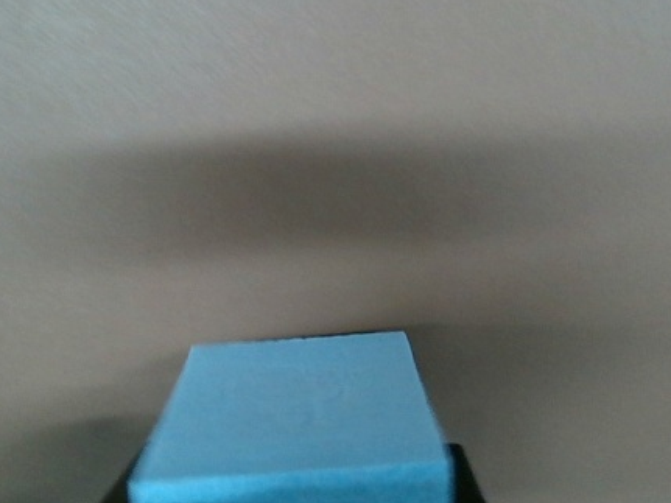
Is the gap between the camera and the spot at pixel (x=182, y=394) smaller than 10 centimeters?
No

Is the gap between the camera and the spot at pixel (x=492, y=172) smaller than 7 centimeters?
No

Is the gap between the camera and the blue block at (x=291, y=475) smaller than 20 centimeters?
Yes

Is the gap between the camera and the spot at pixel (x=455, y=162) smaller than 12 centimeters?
No

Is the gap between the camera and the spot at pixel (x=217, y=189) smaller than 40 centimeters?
Yes

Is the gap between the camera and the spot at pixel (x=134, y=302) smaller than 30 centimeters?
Yes

